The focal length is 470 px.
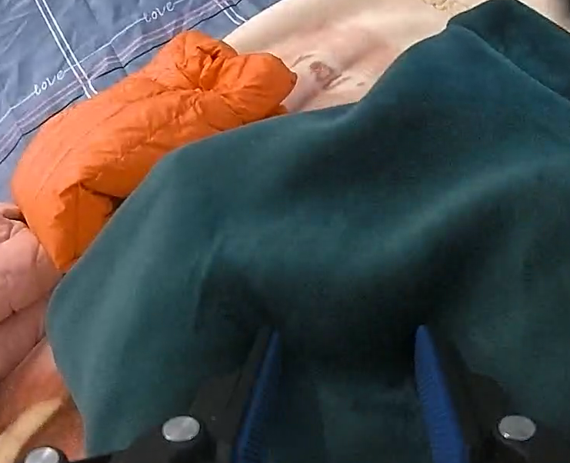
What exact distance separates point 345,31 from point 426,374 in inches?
20.41

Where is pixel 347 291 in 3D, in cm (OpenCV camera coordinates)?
(1.5, 1.5, 11.5)

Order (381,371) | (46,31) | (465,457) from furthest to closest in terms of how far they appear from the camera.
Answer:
1. (46,31)
2. (381,371)
3. (465,457)

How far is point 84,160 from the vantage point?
0.916ft

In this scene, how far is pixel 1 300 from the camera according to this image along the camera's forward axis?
287 millimetres

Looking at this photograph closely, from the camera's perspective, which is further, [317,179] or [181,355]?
[317,179]

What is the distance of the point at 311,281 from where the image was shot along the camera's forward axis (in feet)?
0.387

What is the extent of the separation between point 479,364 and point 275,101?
0.867 feet

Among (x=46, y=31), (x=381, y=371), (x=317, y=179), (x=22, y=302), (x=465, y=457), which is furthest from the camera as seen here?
(x=46, y=31)

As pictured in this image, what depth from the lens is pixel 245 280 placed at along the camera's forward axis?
123mm

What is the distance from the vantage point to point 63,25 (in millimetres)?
770

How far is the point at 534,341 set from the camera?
98 mm

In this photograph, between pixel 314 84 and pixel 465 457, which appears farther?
pixel 314 84

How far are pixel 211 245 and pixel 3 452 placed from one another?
0.824 feet

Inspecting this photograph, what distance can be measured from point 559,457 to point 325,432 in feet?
0.184

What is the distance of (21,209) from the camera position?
353mm

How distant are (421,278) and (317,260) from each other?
2.7cm

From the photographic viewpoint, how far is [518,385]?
9.4 cm

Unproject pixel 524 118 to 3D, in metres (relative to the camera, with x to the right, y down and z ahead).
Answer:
(0.074, -0.036, 0.131)

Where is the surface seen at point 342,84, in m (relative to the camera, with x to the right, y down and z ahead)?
(0.059, -0.156, 0.483)

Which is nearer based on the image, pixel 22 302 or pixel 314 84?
pixel 22 302

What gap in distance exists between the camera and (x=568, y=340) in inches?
3.70

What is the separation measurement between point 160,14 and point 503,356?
884 mm
